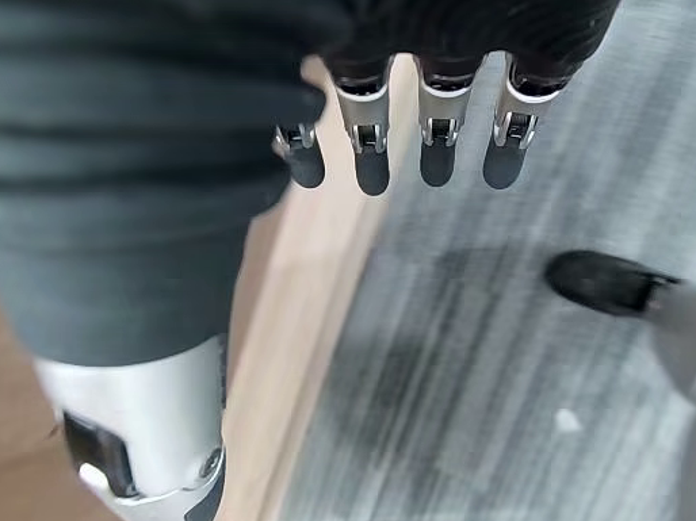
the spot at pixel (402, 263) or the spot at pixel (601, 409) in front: The spot at pixel (601, 409).
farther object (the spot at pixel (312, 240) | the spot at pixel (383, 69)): The spot at pixel (312, 240).
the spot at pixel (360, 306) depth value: 65 cm.
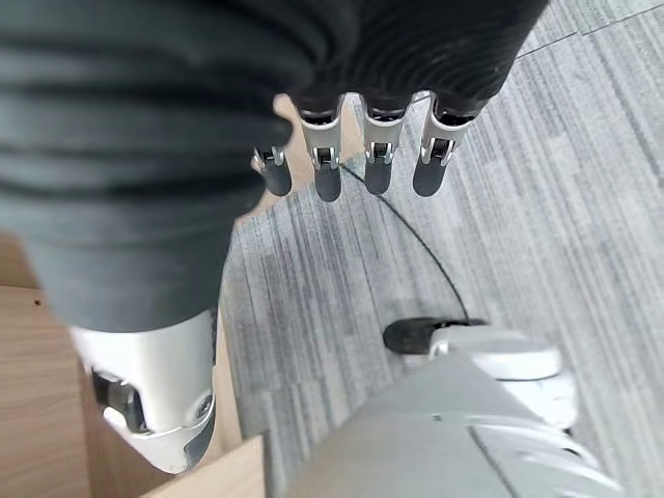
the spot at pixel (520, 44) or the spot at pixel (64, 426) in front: The spot at pixel (520, 44).
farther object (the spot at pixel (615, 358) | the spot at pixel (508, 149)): The spot at pixel (508, 149).
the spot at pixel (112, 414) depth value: 7 cm.
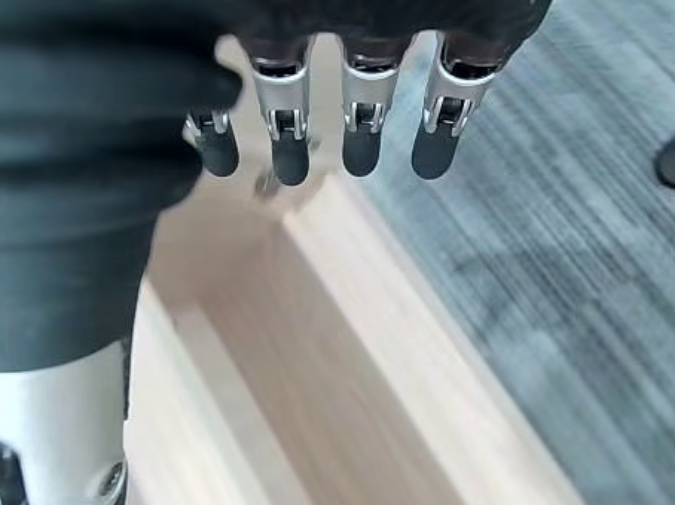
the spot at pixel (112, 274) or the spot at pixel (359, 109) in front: The spot at pixel (112, 274).
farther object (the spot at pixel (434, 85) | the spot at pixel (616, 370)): The spot at pixel (616, 370).
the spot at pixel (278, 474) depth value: 62 cm.
